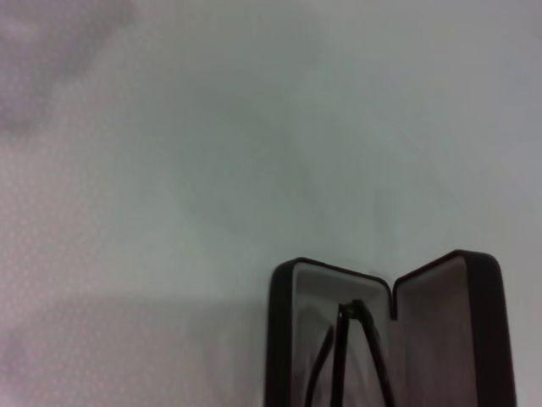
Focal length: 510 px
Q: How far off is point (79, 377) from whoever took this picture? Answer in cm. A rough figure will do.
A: Approx. 15 centimeters
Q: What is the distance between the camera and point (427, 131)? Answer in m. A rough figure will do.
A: Approx. 0.30 meters
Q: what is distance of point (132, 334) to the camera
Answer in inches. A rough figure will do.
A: Approx. 6 inches
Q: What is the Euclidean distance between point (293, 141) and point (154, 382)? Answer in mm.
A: Approx. 117 millimeters
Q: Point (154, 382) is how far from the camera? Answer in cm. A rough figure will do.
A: Approx. 16 centimeters
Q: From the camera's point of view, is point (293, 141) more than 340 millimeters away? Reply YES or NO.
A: NO
